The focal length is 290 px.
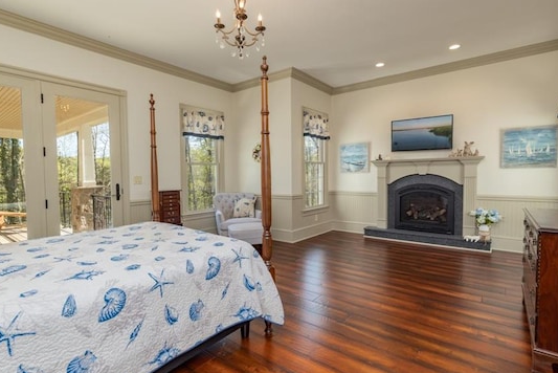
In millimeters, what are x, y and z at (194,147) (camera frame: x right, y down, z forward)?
(-1471, -674, 5037)

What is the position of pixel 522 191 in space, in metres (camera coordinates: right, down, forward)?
(3.55, 0.07, 4.42)

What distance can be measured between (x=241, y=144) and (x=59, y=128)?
2.92m

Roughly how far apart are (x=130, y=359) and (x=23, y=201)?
2.81 m

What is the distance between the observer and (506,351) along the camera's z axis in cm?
202

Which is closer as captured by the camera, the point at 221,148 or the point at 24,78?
the point at 24,78

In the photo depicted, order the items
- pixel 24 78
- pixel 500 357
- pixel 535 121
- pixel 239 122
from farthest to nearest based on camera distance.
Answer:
pixel 239 122 → pixel 535 121 → pixel 24 78 → pixel 500 357

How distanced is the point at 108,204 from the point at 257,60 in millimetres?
2983

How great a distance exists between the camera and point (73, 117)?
3.58 meters

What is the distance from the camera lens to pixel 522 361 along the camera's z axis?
6.28 feet

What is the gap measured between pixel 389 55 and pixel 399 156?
70.1 inches

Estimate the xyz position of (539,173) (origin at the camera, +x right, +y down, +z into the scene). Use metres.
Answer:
(3.69, -0.18, 4.31)

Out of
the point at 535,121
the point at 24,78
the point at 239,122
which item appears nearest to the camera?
the point at 24,78

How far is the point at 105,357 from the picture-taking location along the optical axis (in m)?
1.33

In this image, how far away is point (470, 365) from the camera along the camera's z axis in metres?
1.88

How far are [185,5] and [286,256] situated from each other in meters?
3.31

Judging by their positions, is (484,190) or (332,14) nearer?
(332,14)

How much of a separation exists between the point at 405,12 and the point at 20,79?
4228mm

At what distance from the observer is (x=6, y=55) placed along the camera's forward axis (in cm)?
300

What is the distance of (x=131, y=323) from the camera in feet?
4.66

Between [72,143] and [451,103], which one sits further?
[451,103]

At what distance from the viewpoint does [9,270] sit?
151 centimetres

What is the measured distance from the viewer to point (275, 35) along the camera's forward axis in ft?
12.1
